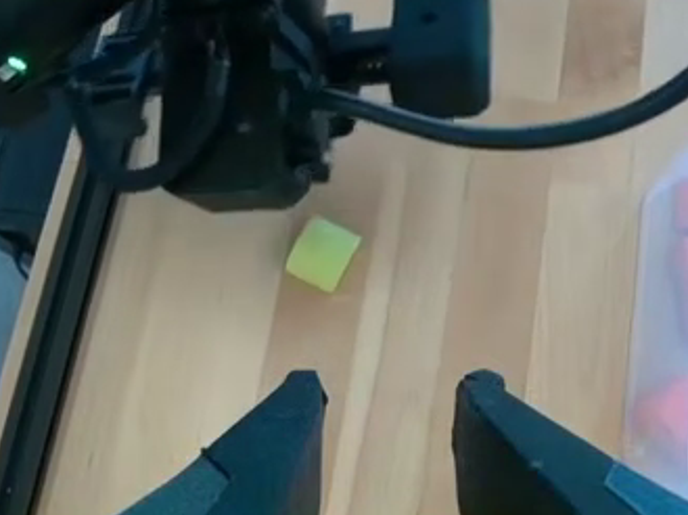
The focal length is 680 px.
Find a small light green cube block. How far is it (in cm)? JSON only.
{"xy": [327, 245], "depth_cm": 38.3}
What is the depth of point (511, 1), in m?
0.425
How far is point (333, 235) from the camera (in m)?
0.384
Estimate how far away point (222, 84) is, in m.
0.245
